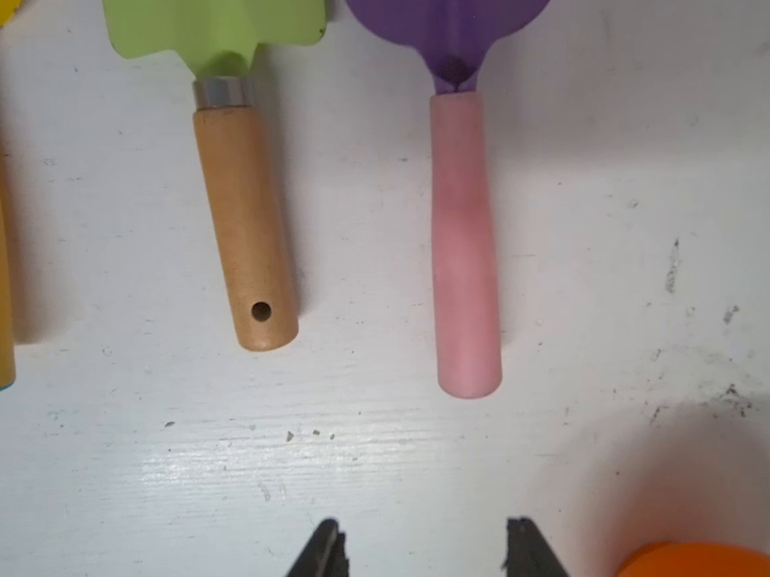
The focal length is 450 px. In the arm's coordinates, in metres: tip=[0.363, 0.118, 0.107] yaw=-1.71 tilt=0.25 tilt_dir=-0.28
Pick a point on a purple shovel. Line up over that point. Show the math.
Purple shovel: at (463, 235)
Where the gripper would land: (413, 364)
Offset right in the picture ≈ 0.017 m
Offset up in the picture ≈ 0.053 m
Picture right, in the arm's axes = (cos(yaw), sin(yaw)) = (cos(-1.71), sin(-1.71)) = (-0.139, -0.990)
Picture up, in the arm's axes = (-sin(yaw), cos(yaw)) = (0.990, -0.139)
Move = offset right × picture right + offset up × picture up = 0.017 × (-0.139, -0.990) + 0.053 × (0.990, -0.139) = (0.050, -0.024) m
Target = tip + move = (0.363, 0.118) + (0.050, -0.024) = (0.413, 0.094) m
Length of the move = √(0.050² + (-0.024)²) = 0.055 m
Already lined up (within 0.02 m)? 0.055 ≥ 0.02, so no
